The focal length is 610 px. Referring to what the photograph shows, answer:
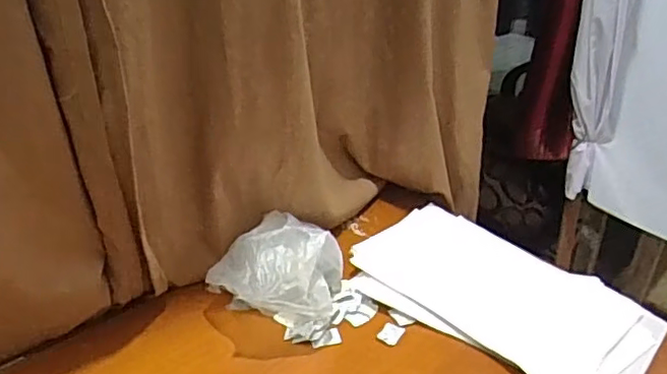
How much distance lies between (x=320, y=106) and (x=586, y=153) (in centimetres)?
55.7

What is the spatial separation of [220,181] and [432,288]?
369 millimetres

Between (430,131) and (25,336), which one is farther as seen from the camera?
(430,131)

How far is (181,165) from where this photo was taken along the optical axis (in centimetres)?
85.2

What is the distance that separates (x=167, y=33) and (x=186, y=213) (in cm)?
27.7

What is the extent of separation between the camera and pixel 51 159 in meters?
0.70

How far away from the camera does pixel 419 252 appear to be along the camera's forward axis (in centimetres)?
103.1

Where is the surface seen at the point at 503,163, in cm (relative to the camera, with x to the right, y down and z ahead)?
(58.3, -8.2, 208.9)

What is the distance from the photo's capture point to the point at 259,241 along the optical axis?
0.87 metres

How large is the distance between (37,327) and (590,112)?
3.320 ft

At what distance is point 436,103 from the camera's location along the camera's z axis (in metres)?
1.02

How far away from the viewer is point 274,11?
76.3cm

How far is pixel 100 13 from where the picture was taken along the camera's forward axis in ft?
2.08

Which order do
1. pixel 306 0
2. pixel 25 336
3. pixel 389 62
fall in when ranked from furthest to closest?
pixel 389 62 → pixel 306 0 → pixel 25 336

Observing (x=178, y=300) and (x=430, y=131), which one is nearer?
(x=178, y=300)

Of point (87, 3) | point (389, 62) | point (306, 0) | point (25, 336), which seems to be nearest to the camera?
point (87, 3)

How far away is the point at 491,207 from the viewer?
215.3 cm

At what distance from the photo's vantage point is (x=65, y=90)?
677mm

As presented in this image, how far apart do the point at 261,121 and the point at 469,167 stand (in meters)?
0.49

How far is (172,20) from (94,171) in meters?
0.21

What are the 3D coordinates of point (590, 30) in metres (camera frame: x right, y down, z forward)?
(0.462, -0.281, 1.098)

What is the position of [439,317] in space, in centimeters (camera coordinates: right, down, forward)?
(15.9, 19.5, 91.1)
